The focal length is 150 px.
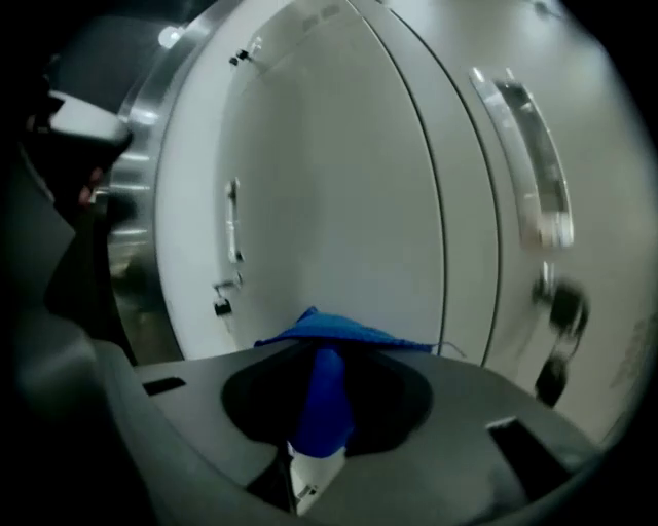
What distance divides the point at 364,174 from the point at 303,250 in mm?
69

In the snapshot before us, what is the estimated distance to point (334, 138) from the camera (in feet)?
0.302

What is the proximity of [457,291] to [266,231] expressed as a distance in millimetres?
153

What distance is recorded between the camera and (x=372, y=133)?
7.9 cm

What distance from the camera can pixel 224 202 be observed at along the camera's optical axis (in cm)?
18.9

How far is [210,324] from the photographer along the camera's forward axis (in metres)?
0.240

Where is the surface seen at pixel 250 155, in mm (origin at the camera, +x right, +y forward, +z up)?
(-92, 147, 122)

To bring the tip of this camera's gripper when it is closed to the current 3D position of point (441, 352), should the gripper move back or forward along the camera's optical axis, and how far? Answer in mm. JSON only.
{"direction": "back", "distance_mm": 34}

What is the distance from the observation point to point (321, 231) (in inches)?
4.25

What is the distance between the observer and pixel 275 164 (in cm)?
12.6

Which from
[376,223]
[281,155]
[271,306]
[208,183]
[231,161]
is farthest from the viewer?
[208,183]

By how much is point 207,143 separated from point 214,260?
0.239 metres

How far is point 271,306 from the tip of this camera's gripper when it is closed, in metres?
0.070

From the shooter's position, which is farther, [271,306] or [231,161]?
[231,161]

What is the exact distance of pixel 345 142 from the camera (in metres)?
0.089

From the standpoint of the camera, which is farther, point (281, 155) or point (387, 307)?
point (281, 155)

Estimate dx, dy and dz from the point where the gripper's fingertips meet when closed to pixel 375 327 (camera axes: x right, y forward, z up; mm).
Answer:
(37, -12, 10)

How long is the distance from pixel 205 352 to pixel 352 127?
39.9cm

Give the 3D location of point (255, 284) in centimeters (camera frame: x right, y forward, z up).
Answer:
(-8.4, 16.4, -2.6)

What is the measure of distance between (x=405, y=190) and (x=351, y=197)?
0.033m

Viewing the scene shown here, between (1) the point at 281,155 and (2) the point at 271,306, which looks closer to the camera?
(1) the point at 281,155

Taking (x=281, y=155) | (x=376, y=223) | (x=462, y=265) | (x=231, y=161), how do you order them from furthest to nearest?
(x=231, y=161) → (x=281, y=155) → (x=376, y=223) → (x=462, y=265)

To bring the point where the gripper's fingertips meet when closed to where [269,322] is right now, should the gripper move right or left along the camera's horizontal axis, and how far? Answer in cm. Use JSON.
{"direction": "left", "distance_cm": 5.9}

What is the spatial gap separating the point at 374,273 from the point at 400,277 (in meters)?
0.015

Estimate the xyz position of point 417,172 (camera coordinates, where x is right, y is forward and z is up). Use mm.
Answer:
(47, 70, 48)

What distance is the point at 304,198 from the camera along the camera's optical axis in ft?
0.367

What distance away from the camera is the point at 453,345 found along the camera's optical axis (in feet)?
0.225
